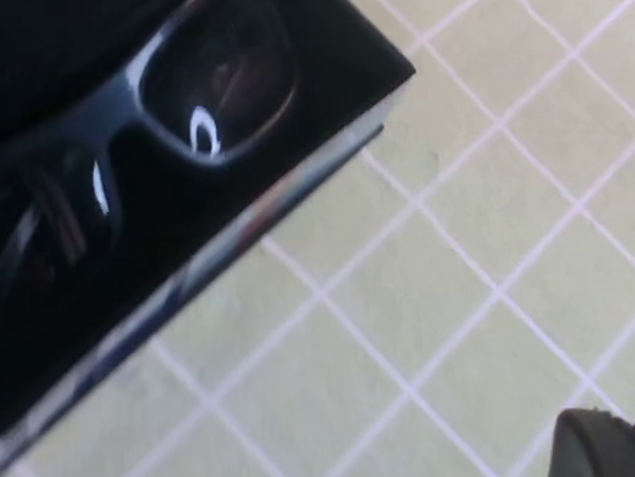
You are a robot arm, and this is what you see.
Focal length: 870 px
How far off is the spot at pixel <611, 79> from whoever took this picture? -> Around 326 millimeters.
Give the depth of the spot at pixel <557, 226> relative to the camera. -> Around 295 millimeters.
Depth comparison between the spot at pixel <304, 474> and the spot at pixel <461, 179>: which is farther? -> The spot at pixel <461, 179>.
What's the spatial distance between the spot at pixel <159, 193> and the spot at pixel <598, 264>? -> Around 155 millimeters.
Can you tell me which is farther away, the spot at pixel <159, 193> or the spot at pixel <608, 116>? -> The spot at pixel <608, 116>.
From this vantage point, how far off is the spot at pixel <598, 264>? -> Around 294 millimeters.
